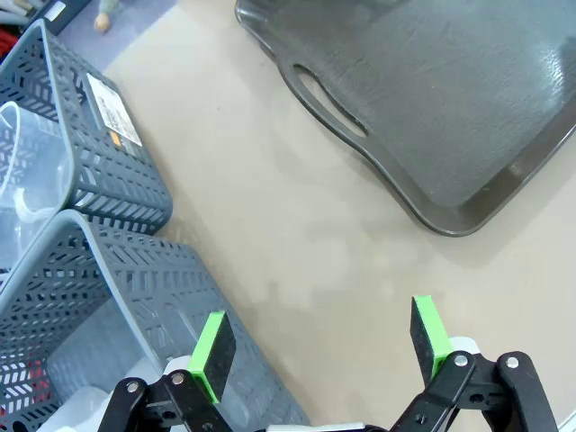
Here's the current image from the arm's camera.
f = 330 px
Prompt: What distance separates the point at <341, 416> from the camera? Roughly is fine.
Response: 23 centimeters.

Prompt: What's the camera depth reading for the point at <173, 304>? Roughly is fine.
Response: 18 centimeters.

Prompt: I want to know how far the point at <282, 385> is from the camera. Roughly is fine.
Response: 24 centimeters.

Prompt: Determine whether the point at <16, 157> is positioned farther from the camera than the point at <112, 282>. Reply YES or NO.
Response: YES.

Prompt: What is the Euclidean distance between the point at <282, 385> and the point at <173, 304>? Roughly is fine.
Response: 12 centimeters.

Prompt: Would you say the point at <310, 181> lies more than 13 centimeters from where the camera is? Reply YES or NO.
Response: YES.

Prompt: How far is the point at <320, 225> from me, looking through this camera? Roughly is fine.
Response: 25 centimeters.

